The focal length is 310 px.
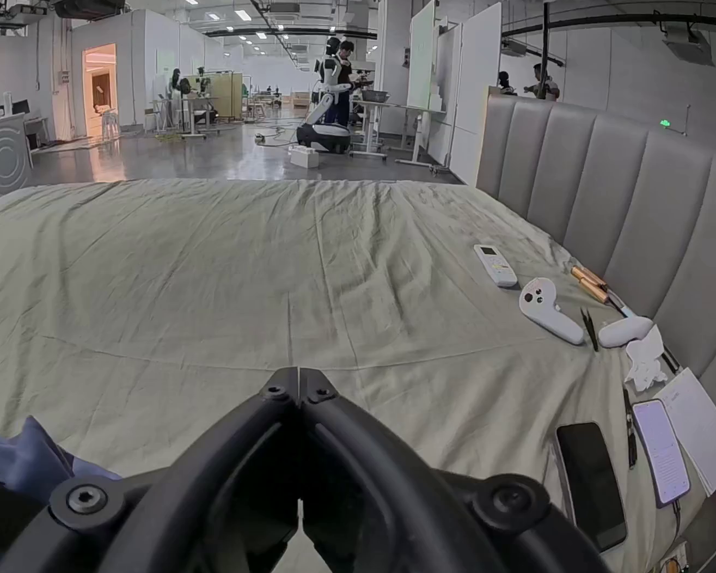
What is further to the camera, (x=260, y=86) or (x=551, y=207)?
(x=260, y=86)

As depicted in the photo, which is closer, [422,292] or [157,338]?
[157,338]

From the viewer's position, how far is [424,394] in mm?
332

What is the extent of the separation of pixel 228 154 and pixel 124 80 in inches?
173.40

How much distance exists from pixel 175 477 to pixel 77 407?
1.039ft

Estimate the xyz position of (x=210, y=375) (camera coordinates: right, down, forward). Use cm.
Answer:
(-15.6, 10.2, 30.7)

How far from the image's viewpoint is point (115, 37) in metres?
3.682

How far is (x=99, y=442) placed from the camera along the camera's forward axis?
20.1 cm

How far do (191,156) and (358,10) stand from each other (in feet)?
17.714

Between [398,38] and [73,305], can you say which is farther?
[398,38]

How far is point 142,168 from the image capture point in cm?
290.0

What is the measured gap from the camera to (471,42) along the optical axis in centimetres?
233.6

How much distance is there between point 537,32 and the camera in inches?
223.60

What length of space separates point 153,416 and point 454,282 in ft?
1.575

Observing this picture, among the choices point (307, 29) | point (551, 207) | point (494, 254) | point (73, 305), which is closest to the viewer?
point (73, 305)

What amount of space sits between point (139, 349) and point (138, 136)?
6.656 m

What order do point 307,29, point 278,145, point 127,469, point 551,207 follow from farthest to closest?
1. point 307,29
2. point 278,145
3. point 551,207
4. point 127,469

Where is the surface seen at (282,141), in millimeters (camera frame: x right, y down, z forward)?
(-1103, -2177, 4208)

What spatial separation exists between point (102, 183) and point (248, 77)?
6.518m

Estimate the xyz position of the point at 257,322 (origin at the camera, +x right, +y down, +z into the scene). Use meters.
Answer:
(-0.129, 0.049, 0.390)

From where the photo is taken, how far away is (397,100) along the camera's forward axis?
4807 mm

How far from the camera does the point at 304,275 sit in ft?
1.621

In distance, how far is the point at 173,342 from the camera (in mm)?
330
